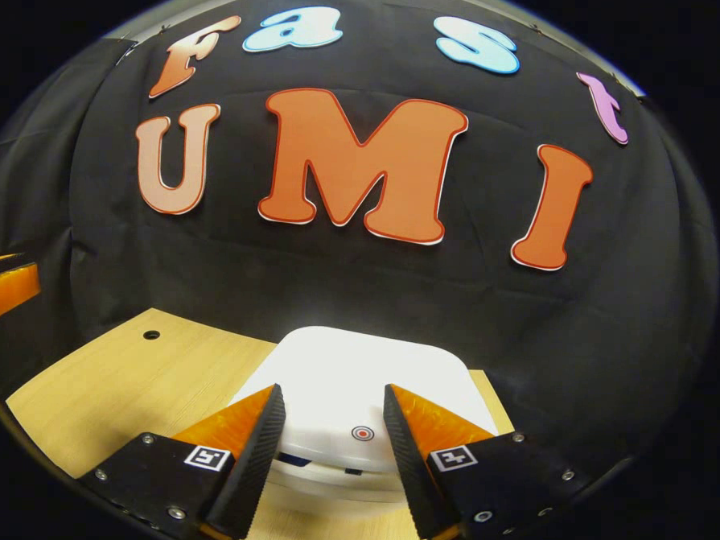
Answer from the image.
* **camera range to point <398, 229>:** 445 millimeters
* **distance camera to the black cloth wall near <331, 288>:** 528 millimeters
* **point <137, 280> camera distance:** 608 millimeters
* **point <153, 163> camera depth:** 426 millimeters
